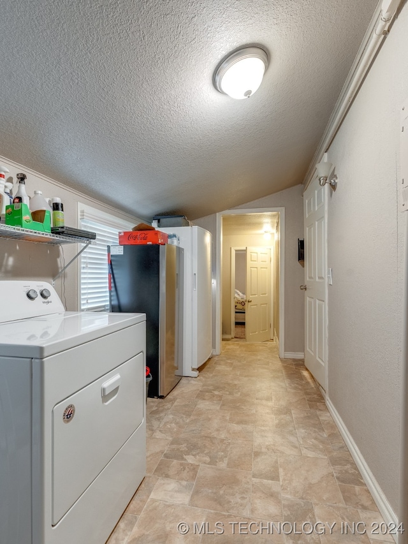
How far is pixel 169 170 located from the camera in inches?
89.7

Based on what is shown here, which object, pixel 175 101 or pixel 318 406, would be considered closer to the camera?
pixel 175 101

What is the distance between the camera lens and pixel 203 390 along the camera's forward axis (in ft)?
8.63

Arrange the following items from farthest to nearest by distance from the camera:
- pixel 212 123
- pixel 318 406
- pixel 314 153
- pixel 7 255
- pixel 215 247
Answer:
pixel 215 247, pixel 314 153, pixel 318 406, pixel 212 123, pixel 7 255

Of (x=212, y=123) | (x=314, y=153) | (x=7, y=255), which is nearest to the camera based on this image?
(x=7, y=255)

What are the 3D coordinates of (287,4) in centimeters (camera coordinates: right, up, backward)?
(35, 112, -110)

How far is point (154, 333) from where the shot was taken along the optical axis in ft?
7.97

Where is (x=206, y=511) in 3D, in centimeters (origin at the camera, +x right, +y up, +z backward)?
(1, -114, -125)

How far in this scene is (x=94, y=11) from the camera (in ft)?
3.06

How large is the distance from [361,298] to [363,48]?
1.37m

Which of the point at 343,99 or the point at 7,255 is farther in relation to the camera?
the point at 343,99

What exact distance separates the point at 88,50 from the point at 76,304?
1.66m

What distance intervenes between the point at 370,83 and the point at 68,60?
151 centimetres

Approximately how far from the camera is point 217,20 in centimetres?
108

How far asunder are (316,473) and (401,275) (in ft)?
3.99

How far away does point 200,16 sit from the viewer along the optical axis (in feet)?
3.44

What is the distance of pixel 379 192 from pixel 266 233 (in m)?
4.28

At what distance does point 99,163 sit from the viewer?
184 cm

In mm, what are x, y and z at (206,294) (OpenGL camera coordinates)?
(37, -290, -3402)

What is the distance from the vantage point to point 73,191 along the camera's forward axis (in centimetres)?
206

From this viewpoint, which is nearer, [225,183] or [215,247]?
[225,183]

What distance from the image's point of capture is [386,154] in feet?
4.09

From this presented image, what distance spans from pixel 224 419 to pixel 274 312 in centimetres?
358
